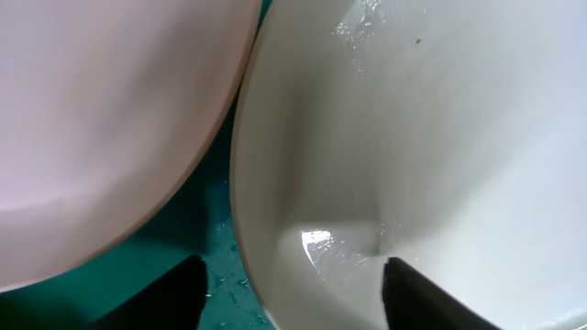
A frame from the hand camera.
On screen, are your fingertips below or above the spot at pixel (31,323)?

Above.

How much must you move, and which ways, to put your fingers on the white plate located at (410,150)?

Right 38 millimetres, up 35 millimetres, forward 17 millimetres.

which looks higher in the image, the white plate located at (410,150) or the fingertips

The white plate located at (410,150).

